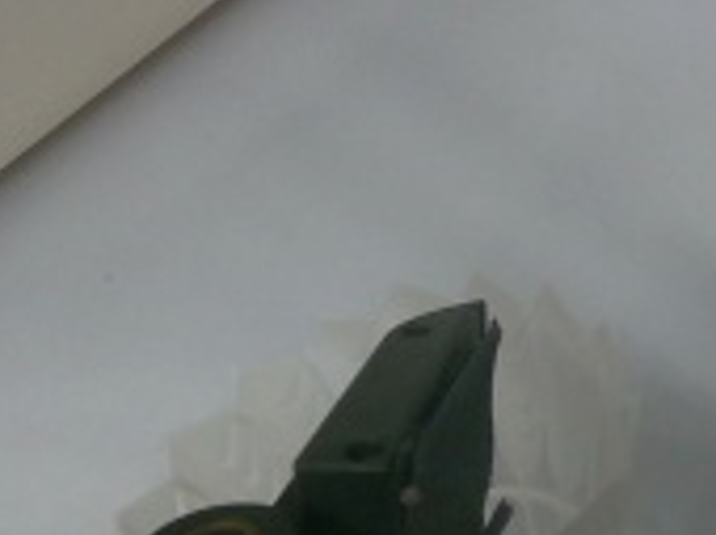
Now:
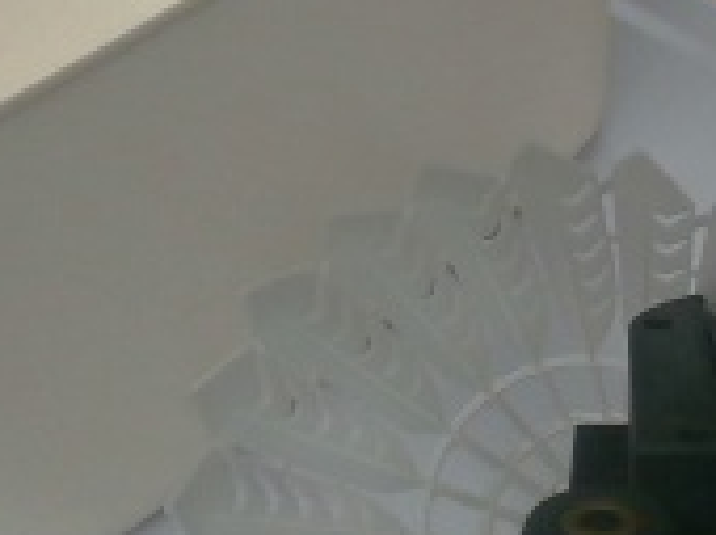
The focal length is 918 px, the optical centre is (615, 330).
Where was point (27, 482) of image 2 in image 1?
out of view
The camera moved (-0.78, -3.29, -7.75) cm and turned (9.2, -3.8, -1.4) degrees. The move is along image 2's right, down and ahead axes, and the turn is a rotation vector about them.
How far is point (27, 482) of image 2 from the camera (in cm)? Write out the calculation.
Same point in image 1: out of view, so can't triangulate
Depth: about 21.7 cm
